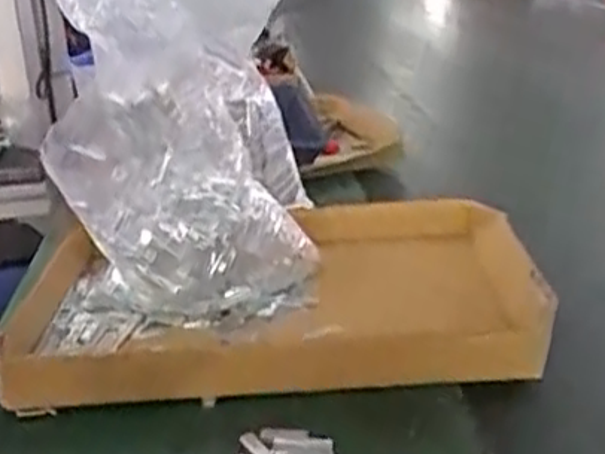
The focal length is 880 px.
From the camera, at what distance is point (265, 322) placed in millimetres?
581

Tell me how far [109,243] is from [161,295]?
4.9 centimetres

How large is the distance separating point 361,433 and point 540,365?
113 millimetres

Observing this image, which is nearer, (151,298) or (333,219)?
(151,298)

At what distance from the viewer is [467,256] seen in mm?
637

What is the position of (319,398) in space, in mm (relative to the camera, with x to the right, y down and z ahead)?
(9, 93, 484)

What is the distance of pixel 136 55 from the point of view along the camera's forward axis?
23.44 inches

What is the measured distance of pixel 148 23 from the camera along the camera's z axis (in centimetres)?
58.1

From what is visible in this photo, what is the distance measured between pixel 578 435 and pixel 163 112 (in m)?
1.145

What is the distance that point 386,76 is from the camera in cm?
133.5

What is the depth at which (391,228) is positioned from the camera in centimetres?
68.5

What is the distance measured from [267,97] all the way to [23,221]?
382 millimetres

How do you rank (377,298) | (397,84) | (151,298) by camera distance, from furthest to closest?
(397,84) > (377,298) > (151,298)

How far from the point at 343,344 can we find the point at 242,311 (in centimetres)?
13.0

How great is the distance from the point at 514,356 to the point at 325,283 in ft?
0.618

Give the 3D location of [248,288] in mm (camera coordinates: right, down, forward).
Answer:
(-35, 39, 571)

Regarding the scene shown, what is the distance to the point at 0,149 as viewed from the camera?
0.997 m

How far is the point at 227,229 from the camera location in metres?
0.551

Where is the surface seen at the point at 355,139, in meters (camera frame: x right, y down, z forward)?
(0.056, -0.093, 0.934)

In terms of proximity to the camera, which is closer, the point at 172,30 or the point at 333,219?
the point at 172,30

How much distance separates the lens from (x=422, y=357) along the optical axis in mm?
478

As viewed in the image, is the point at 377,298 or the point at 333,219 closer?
the point at 377,298

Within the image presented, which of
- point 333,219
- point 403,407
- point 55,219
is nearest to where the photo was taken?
point 403,407
